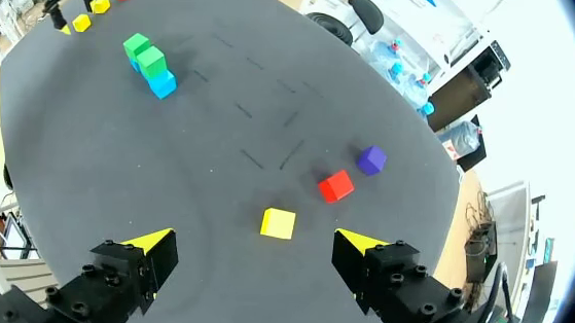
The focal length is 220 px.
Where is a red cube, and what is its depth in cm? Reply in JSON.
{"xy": [336, 186], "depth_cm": 25.9}
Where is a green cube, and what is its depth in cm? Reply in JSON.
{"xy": [138, 42], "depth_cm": 24.3}
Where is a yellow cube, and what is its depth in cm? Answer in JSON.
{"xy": [278, 224], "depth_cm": 23.1}
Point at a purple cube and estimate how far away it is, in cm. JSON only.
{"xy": [371, 163], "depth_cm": 28.3}
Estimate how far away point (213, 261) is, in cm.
23.1
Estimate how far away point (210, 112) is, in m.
0.293
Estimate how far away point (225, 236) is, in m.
0.244
